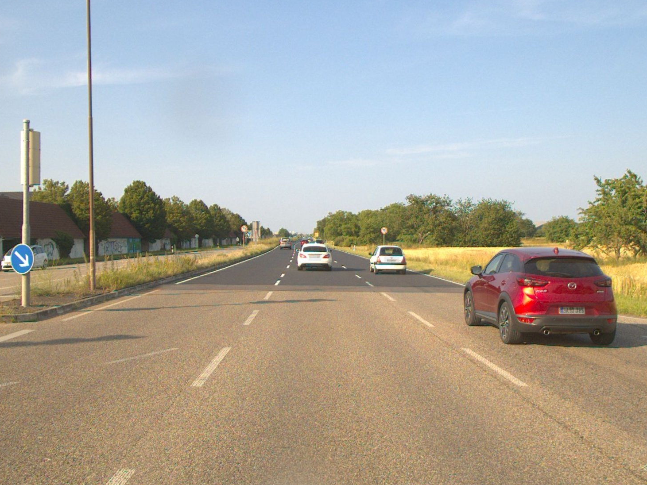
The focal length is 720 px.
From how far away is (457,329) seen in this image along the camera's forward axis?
44.2ft

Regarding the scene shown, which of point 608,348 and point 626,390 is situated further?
point 608,348

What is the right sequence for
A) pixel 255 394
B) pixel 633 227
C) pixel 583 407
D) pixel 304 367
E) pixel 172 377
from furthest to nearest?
pixel 633 227
pixel 304 367
pixel 172 377
pixel 255 394
pixel 583 407

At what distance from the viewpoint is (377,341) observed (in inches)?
455

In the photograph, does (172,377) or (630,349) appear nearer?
(172,377)

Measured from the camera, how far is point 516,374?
8.66m

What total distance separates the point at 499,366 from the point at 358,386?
239cm

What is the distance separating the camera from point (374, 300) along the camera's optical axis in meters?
19.7

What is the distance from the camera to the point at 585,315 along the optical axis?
10.4 meters

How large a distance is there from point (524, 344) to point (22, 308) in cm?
997

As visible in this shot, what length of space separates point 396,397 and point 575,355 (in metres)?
4.04

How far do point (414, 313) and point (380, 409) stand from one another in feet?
32.1

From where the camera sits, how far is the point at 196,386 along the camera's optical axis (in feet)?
25.0

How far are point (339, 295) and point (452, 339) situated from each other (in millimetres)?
9537

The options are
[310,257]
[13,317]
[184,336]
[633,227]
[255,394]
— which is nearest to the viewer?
[255,394]

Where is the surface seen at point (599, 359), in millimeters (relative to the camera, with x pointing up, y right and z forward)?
(-1550, 3817, 9898)

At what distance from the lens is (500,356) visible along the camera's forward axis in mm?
10096

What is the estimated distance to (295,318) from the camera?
584 inches

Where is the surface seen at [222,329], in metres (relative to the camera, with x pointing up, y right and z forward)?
(-1.48, -1.82, 12.84)

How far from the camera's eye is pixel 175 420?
6.25 metres

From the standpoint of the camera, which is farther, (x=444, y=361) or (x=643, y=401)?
(x=444, y=361)

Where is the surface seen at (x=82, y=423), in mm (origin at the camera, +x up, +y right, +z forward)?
(-1477, -2060, 6107)

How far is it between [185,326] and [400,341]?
13.2 feet
